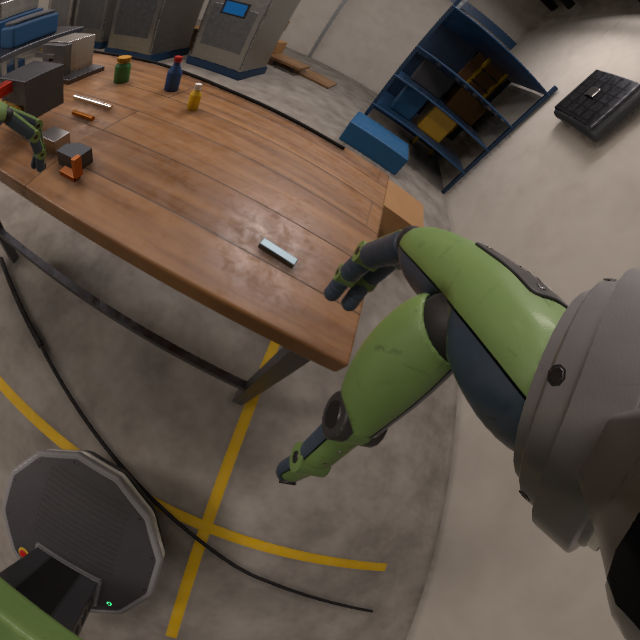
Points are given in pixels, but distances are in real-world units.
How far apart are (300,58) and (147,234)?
22.443 feet

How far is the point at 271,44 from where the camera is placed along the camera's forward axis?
2449 mm

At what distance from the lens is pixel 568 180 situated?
148.9 centimetres

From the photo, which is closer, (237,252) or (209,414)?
(237,252)

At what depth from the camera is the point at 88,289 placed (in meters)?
1.026

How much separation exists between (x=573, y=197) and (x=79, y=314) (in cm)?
328.3

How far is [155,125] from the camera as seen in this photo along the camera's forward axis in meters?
0.531

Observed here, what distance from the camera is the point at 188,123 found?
587 millimetres

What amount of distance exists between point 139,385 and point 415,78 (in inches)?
196.28

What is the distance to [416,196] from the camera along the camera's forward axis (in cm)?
299.5

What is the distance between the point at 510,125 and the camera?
2.360 m

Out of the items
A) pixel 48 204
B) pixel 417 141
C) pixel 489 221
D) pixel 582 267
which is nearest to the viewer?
pixel 48 204

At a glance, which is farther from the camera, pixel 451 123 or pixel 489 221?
pixel 451 123

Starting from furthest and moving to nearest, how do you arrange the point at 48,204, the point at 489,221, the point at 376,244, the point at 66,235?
1. the point at 489,221
2. the point at 66,235
3. the point at 48,204
4. the point at 376,244

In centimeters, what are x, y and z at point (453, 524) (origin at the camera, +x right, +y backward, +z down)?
(82.9, -127.9, 127.0)

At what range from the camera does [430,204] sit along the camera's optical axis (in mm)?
3100

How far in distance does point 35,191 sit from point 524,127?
421.8 cm

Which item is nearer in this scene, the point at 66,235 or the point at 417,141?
the point at 66,235

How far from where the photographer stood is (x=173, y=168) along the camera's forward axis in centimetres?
50.3

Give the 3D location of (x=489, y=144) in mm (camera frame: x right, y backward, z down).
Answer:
(2375, -2889, -2459)

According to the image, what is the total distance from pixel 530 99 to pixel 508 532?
4.722 metres

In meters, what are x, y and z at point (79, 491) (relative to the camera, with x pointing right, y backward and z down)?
(-0.769, -0.539, 0.548)

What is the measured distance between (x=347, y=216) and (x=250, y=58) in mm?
3564
